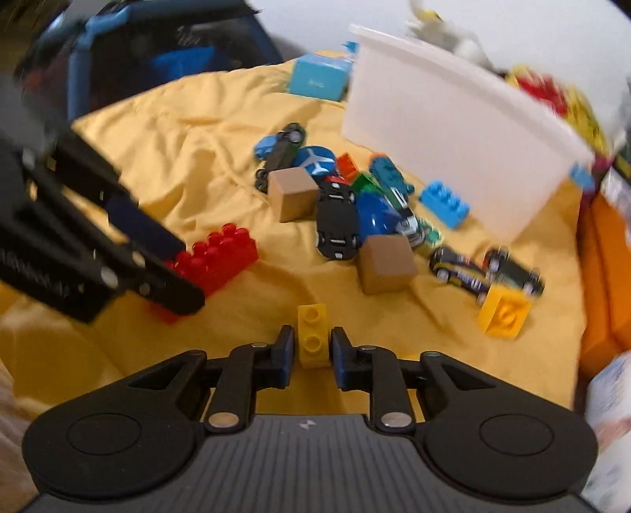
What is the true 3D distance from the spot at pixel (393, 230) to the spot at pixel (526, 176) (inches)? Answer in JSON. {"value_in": 5.7}
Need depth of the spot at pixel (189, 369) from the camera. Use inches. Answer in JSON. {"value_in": 3.1}
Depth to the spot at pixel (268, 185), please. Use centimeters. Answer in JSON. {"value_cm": 21.6}
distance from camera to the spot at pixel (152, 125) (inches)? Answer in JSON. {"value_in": 10.3}
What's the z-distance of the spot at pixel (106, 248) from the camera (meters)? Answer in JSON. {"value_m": 0.084}
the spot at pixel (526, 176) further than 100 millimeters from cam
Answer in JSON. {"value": true}
